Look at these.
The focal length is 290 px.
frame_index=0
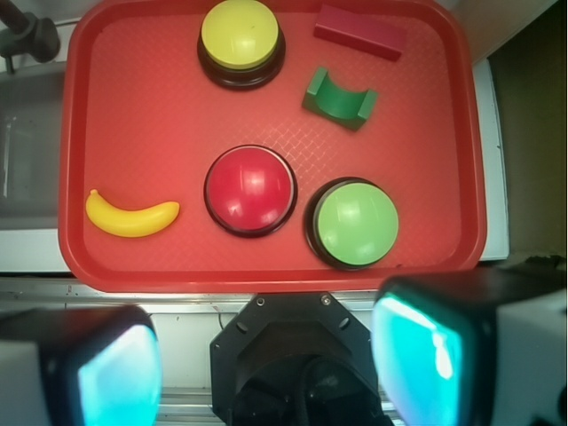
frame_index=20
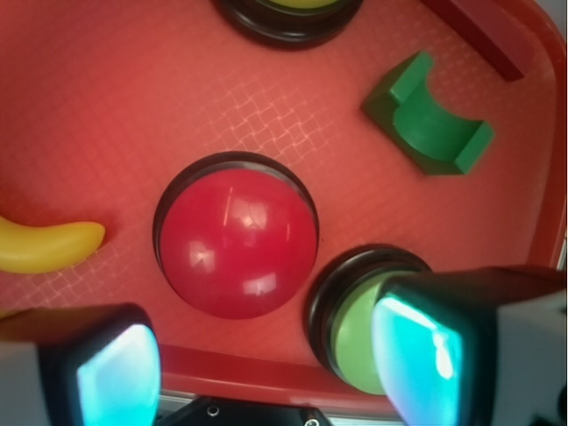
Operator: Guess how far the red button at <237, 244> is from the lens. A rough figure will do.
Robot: 13 cm
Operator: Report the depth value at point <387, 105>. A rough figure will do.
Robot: 14 cm
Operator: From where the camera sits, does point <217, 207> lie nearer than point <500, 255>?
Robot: Yep
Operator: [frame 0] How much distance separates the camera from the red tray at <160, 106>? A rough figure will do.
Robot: 28 cm
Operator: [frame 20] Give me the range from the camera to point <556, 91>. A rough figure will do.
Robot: 19 cm
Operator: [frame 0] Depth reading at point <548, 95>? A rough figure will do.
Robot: 24 cm
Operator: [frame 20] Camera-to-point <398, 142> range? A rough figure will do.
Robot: 17 cm
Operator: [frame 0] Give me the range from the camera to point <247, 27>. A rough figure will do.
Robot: 26 cm
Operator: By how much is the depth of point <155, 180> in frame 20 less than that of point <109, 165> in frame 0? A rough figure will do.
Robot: 13 cm
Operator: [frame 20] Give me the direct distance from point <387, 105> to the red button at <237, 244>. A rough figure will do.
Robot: 10 cm
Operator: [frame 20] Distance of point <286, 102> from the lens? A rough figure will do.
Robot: 16 cm
